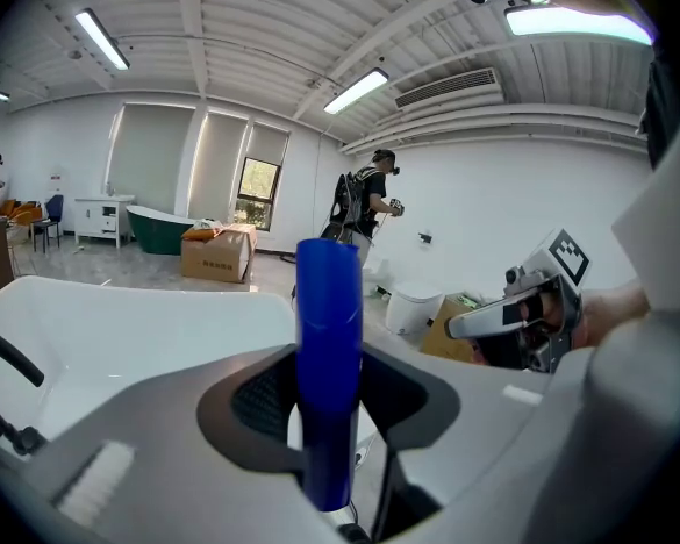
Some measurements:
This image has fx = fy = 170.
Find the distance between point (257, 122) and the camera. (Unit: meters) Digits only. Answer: 2.453
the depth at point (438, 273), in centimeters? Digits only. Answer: 223.7
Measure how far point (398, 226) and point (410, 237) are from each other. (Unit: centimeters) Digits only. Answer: 32.6
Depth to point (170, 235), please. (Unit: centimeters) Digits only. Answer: 187.8
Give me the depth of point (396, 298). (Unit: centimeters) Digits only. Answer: 183.9
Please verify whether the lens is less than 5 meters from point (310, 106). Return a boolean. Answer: true
